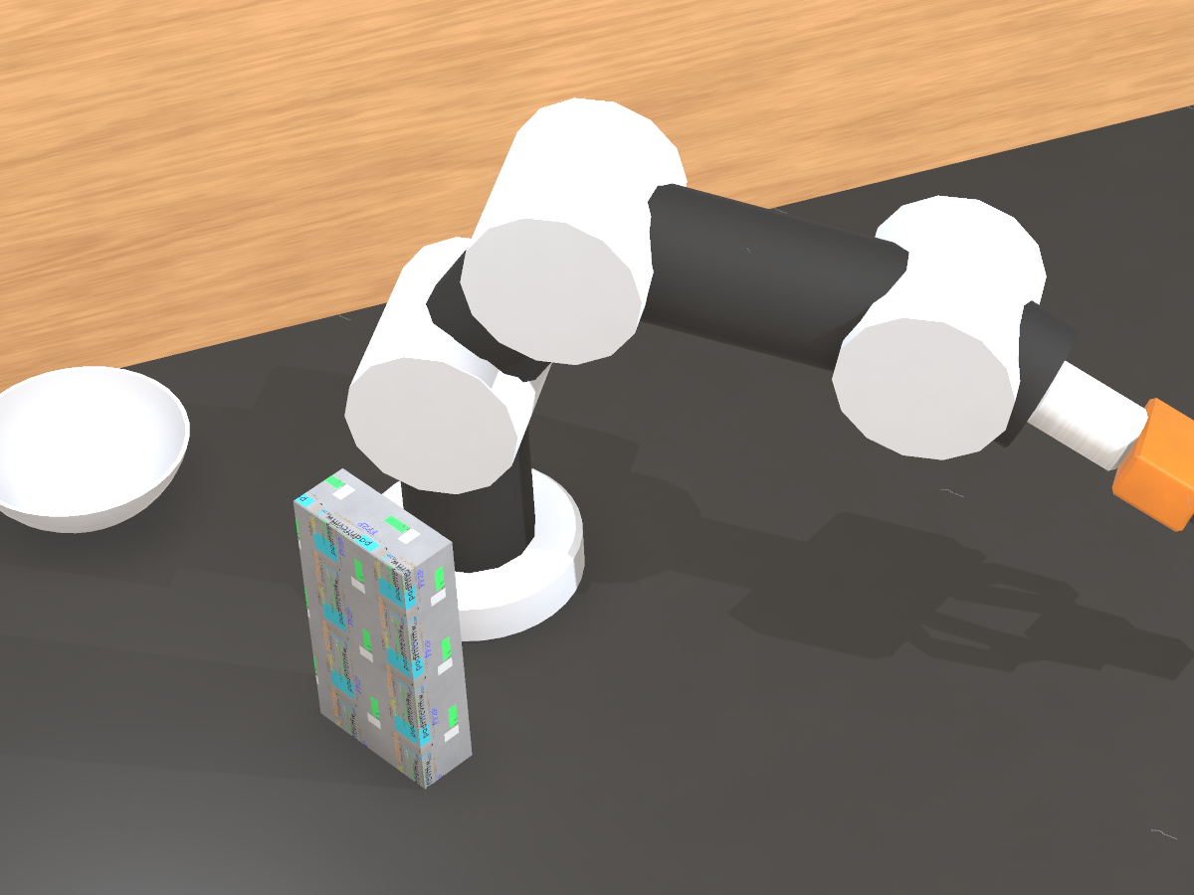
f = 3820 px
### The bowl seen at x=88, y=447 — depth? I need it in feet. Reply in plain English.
The camera is 8.3 ft from the bowl seen at x=88, y=447.

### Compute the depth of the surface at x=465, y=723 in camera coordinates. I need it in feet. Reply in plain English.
7.5 ft.

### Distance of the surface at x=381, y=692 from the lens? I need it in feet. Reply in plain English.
7.5 ft.

